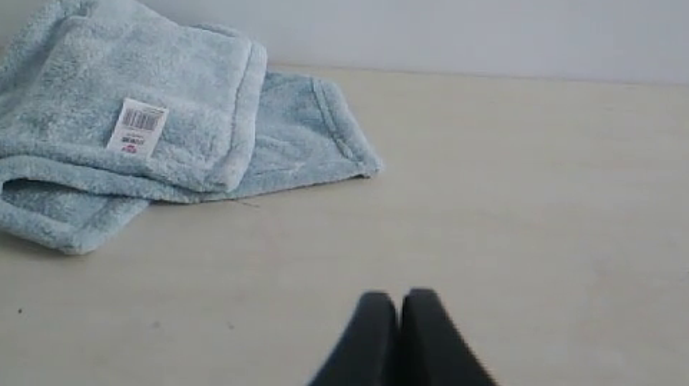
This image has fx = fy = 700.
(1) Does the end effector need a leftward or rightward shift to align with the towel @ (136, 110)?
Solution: left
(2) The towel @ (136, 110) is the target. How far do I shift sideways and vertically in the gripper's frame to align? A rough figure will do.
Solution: 18 cm to the left, 7 cm down
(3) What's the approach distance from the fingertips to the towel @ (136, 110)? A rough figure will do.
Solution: 37 cm
